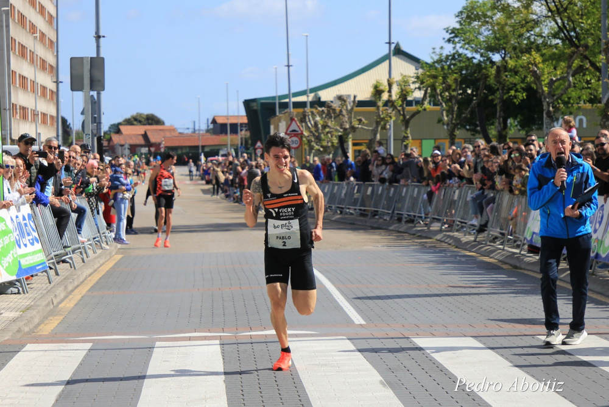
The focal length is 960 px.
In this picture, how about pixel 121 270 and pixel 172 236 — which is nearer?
pixel 121 270

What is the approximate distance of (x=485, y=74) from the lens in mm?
43125

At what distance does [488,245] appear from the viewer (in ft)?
57.9

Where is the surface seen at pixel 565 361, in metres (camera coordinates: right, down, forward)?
(2.03, 1.23, 7.46)

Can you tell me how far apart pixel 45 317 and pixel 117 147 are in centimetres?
5247

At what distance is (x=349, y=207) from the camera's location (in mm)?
30266

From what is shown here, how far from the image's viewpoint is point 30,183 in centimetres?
1410

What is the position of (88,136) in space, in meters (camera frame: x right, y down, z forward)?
(-5.24, -1.63, 23.33)

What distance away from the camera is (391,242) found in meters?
20.3

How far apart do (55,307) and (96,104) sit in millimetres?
17007

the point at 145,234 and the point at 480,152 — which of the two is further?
the point at 145,234

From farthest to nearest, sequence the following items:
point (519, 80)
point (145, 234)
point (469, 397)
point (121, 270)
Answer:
point (519, 80) > point (145, 234) > point (121, 270) > point (469, 397)

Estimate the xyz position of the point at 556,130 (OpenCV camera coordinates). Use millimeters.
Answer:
(2181, -630, 8320)

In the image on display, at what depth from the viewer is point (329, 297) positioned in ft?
37.9

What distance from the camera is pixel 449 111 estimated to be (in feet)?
165

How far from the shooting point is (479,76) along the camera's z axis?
52812 millimetres

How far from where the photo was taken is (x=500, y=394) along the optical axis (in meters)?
6.36

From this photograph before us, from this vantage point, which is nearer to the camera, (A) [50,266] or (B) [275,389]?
(B) [275,389]

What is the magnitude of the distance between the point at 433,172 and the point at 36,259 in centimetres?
1234

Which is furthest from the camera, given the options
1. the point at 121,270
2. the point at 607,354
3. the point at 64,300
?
the point at 121,270

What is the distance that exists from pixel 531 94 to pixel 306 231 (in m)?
52.2

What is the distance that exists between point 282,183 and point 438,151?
57.6ft

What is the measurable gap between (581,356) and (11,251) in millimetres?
6915
